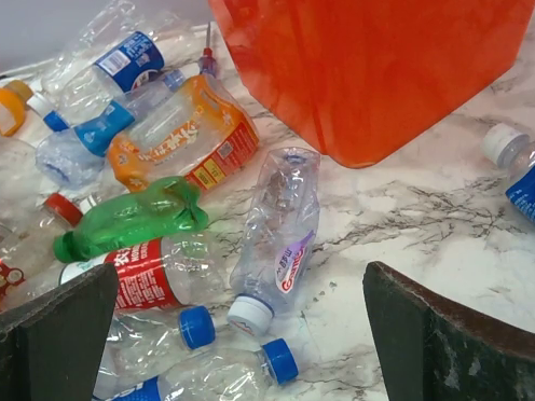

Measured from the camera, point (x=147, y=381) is 28.7cm away.
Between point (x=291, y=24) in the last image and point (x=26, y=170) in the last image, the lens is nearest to point (x=291, y=24) in the last image.
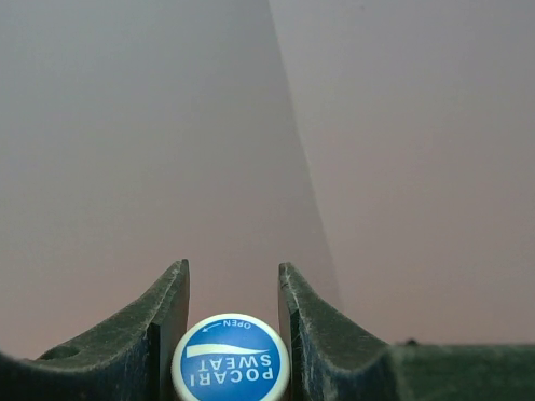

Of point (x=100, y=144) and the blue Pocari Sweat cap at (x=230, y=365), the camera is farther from point (x=100, y=144).
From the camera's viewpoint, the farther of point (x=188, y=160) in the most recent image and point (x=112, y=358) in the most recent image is point (x=188, y=160) in the most recent image.
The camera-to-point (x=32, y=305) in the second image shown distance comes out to 36.7cm.
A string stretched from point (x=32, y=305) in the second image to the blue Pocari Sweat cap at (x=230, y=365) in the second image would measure 33.1cm.
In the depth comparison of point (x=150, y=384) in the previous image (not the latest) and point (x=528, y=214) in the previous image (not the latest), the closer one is point (x=150, y=384) in the previous image (not the latest).
